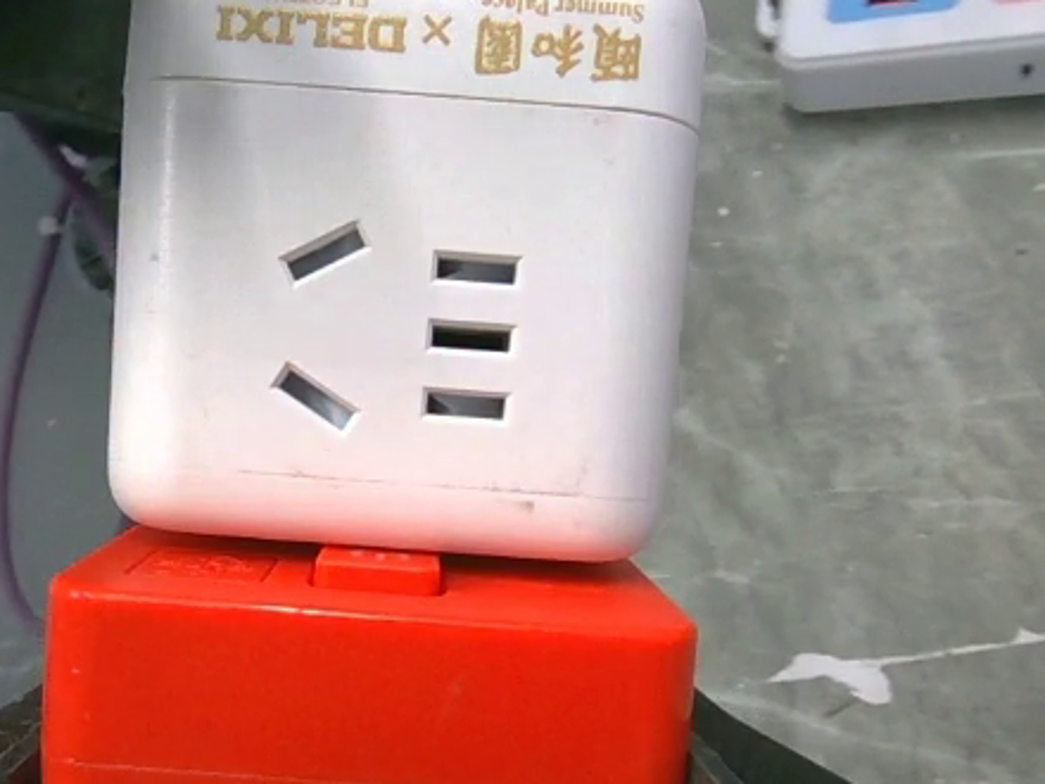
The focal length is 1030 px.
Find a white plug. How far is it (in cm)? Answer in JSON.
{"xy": [412, 117], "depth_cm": 9.4}
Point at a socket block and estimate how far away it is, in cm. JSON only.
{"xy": [369, 730], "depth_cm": 9.0}
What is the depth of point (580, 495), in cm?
9.7
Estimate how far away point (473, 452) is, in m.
0.10
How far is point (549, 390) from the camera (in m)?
0.10
